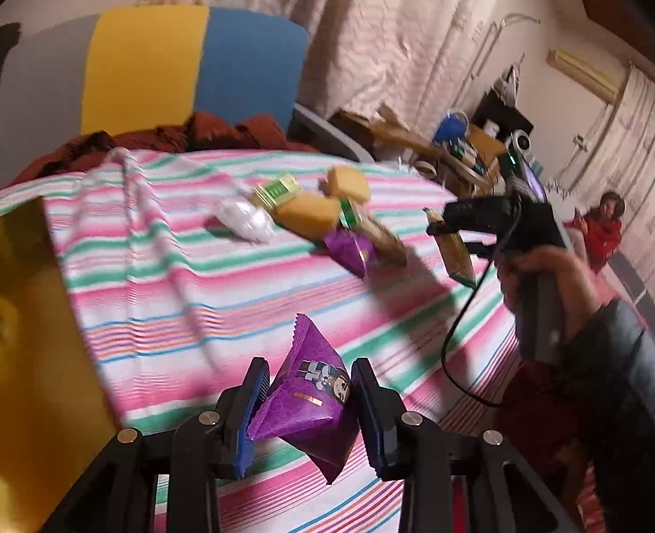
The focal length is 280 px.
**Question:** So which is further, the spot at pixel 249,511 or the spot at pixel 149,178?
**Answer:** The spot at pixel 149,178

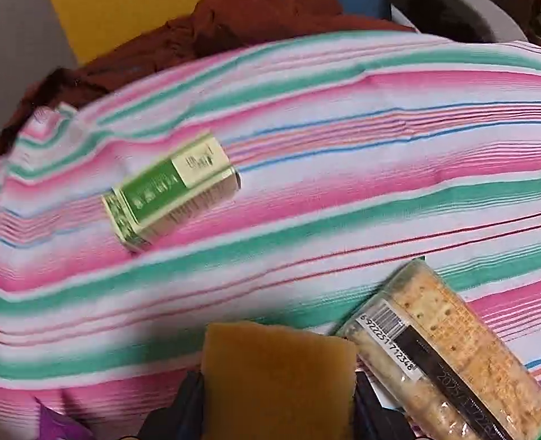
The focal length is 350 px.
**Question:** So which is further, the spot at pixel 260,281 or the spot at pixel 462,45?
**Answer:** The spot at pixel 462,45

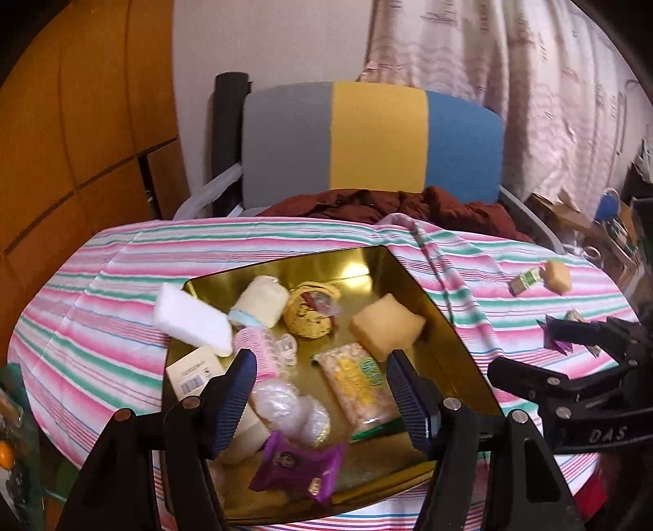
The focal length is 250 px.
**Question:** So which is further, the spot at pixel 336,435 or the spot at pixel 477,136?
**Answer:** The spot at pixel 477,136

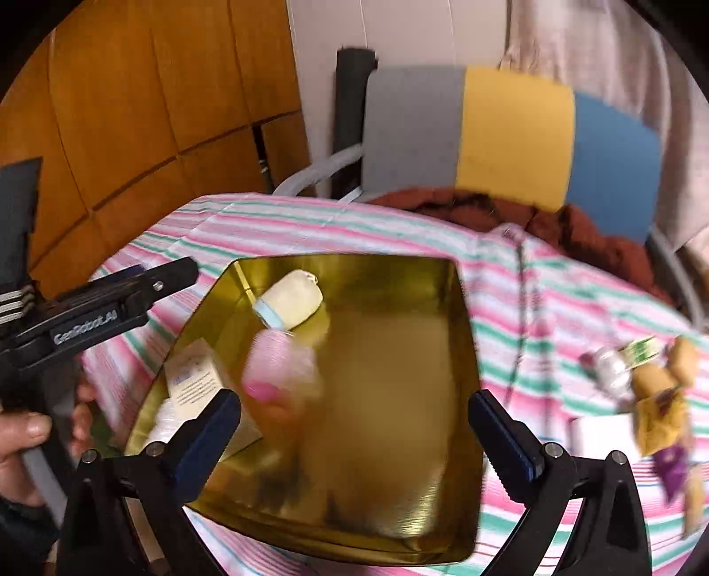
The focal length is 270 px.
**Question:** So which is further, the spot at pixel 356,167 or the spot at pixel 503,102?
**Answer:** The spot at pixel 356,167

